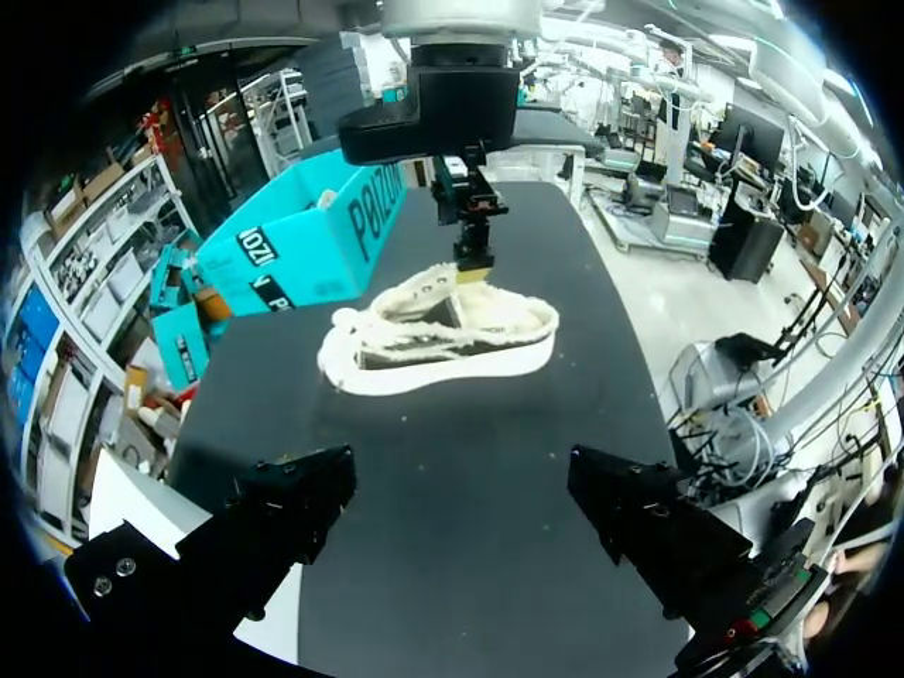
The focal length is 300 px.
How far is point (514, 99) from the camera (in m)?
0.133
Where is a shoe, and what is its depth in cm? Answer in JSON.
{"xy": [431, 331], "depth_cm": 24.4}
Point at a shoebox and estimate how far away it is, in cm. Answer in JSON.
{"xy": [287, 253], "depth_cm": 34.6}
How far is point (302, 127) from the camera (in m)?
2.389
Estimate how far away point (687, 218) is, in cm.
138.5
